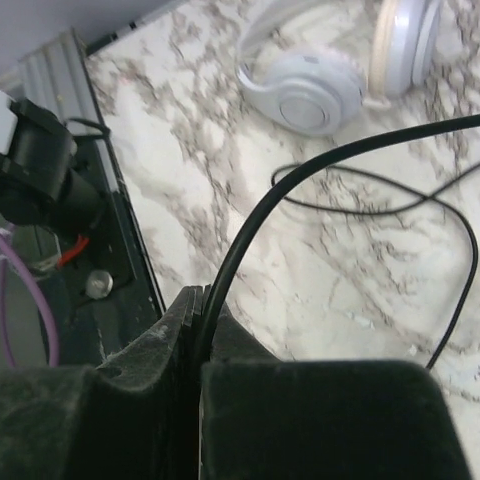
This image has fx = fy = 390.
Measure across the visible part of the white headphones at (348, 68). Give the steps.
Actual span ≈ 17.8 cm
Opposite edges: (238, 68), (429, 68)
Span in pixels = 429 − 238 = 191 px
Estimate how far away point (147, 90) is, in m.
0.470
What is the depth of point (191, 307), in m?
0.114
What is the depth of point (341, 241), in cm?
34.3
